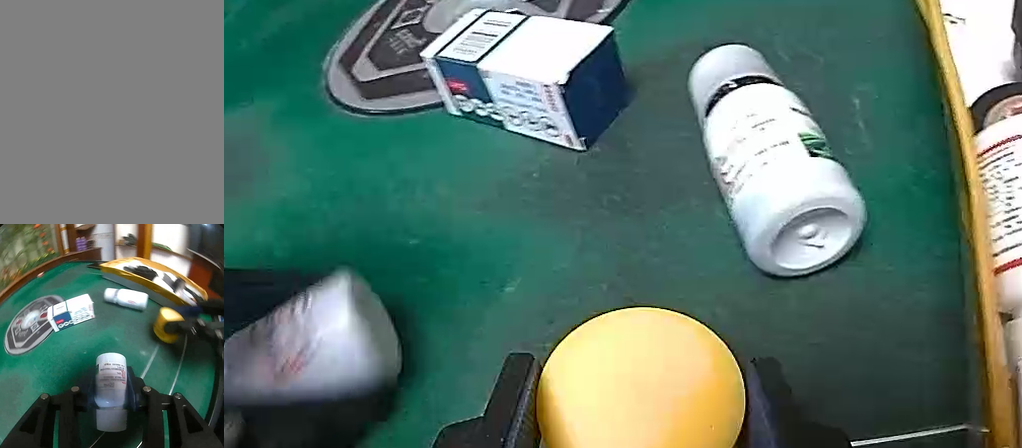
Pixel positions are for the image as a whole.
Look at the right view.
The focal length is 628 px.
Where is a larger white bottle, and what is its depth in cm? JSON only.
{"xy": [775, 170], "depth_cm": 15.9}
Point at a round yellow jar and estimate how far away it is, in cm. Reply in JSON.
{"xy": [643, 414], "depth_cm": 11.0}
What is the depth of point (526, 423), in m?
0.101
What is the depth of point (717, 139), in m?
0.180
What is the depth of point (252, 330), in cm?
15.6
